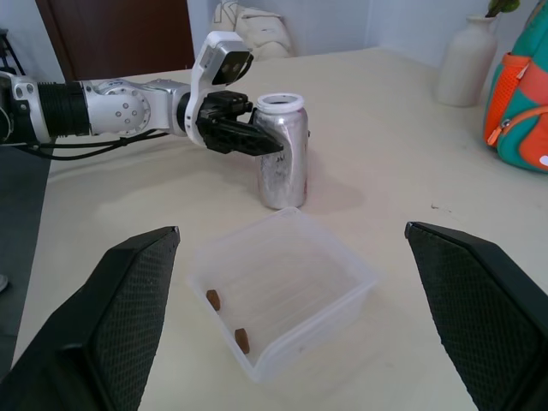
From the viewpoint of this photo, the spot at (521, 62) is 15.8 in away.
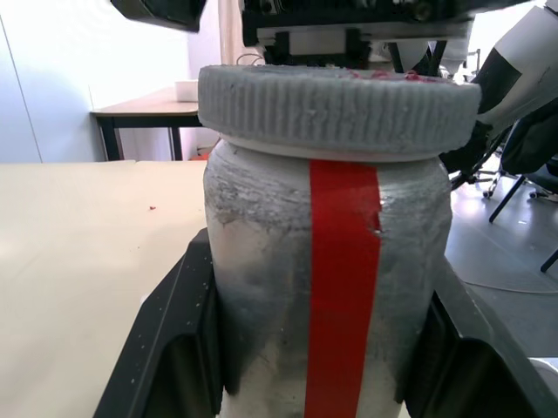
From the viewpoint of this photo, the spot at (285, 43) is 4.5 in away.
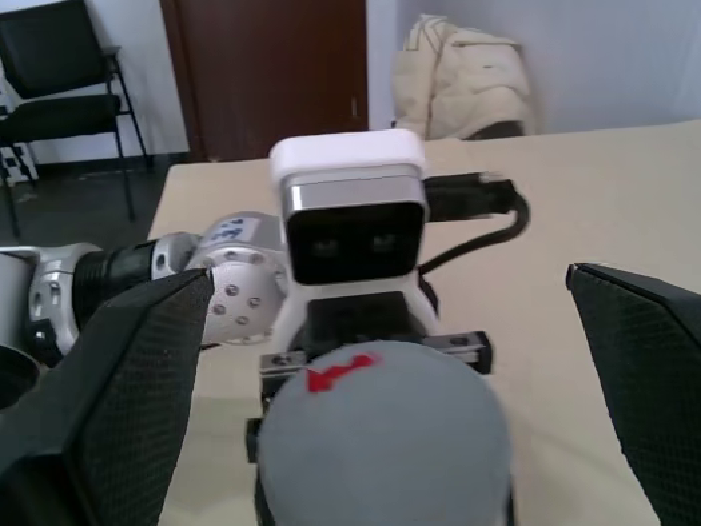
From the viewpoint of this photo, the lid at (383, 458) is 3.7 in away.
